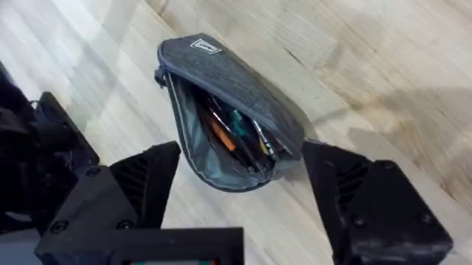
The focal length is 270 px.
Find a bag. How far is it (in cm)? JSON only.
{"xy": [200, 66], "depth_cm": 30.6}
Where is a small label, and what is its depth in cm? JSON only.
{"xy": [200, 44], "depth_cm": 34.8}
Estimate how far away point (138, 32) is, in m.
0.448
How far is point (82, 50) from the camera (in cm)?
51.2
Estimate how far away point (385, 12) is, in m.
0.293
